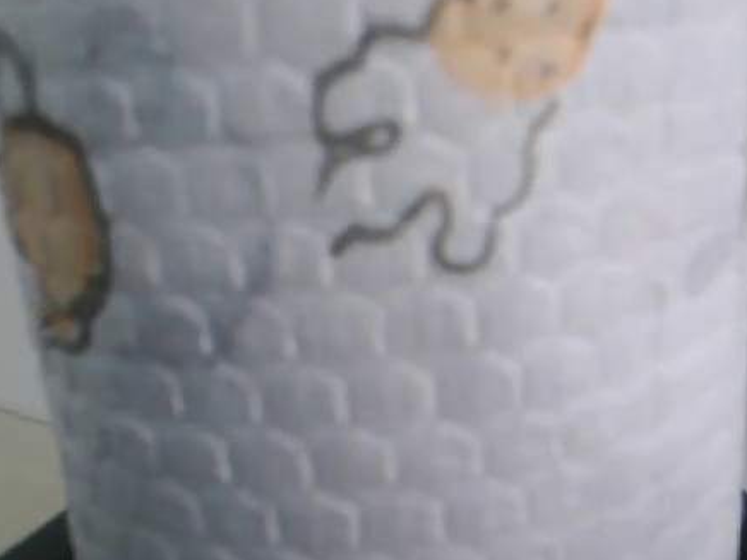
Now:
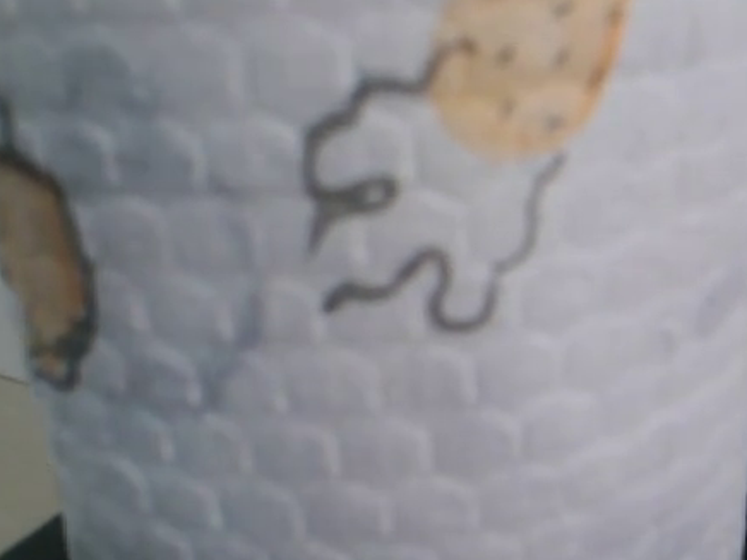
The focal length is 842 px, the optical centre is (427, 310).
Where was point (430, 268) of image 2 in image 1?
moved
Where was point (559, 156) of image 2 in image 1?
moved
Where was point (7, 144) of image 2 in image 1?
moved
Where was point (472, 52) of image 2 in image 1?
moved
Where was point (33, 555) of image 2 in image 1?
on the gripper
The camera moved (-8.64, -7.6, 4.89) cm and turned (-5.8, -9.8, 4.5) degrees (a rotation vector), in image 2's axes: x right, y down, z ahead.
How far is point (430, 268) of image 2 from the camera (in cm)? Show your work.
Same point in image 1: it moved, so can't triangulate
Estimated depth ≈ 6.0 cm
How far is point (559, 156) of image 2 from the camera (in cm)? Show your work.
Same point in image 1: it moved, so can't triangulate
Estimated depth ≈ 5.9 cm
